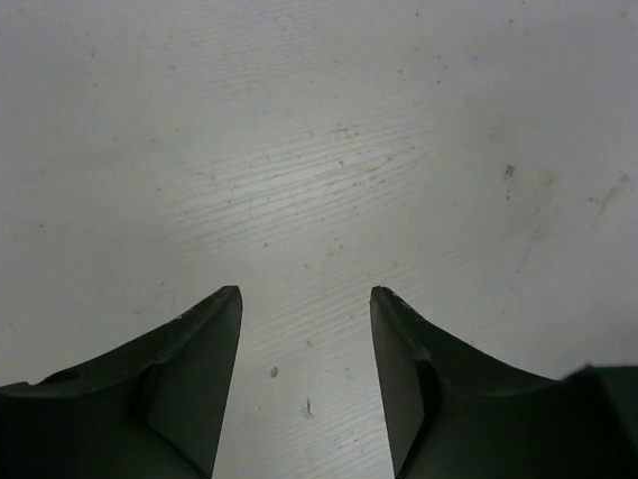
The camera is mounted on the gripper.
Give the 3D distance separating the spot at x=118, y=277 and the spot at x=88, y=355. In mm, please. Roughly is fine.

roughly 41 mm

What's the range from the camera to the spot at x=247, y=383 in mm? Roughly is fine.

roughly 234 mm

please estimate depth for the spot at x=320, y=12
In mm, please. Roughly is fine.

roughly 270 mm

